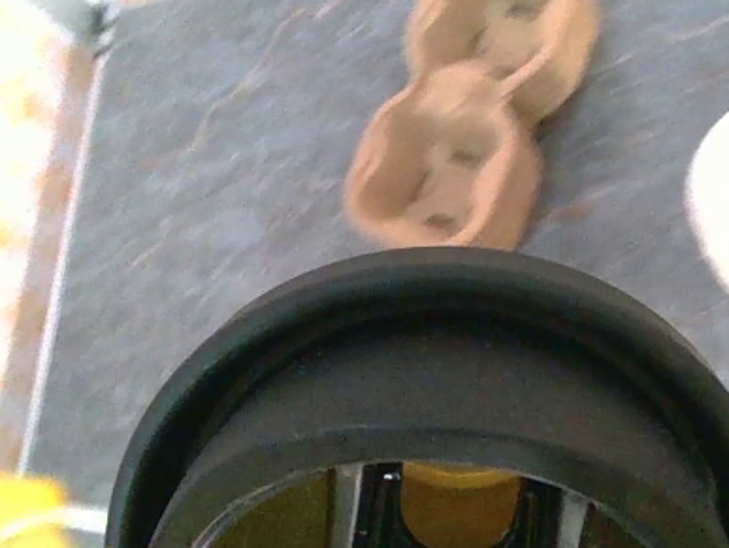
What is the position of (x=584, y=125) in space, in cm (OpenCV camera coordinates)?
(15.3, -10.3, 50.6)

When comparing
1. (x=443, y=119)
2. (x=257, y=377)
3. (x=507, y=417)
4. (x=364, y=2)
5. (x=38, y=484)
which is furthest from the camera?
(x=364, y=2)

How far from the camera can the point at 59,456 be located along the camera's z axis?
692 millimetres

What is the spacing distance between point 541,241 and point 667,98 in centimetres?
12.6

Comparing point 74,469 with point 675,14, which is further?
point 74,469

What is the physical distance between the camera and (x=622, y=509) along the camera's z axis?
0.218 feet

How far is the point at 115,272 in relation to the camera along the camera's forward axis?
2.350 ft

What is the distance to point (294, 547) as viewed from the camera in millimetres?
84

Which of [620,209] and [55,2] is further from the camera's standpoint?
[55,2]

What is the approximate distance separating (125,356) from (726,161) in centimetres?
54.4

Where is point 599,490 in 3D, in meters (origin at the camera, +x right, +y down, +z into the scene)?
(0.022, 0.020, 0.066)

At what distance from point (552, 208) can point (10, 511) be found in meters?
0.367

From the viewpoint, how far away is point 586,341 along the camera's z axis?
83mm

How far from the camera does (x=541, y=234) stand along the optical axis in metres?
0.501

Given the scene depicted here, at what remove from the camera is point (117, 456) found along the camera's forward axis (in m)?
0.653

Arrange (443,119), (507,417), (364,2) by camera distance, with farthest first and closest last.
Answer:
(364,2) > (443,119) > (507,417)

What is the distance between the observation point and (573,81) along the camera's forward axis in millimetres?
469

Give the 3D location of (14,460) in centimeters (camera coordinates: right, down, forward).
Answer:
(-36.1, 19.5, 79.3)

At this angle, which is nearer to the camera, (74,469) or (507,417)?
(507,417)

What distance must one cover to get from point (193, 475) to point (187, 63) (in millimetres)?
717

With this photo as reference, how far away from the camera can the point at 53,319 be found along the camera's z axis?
2.449 feet

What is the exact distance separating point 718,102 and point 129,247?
521 millimetres
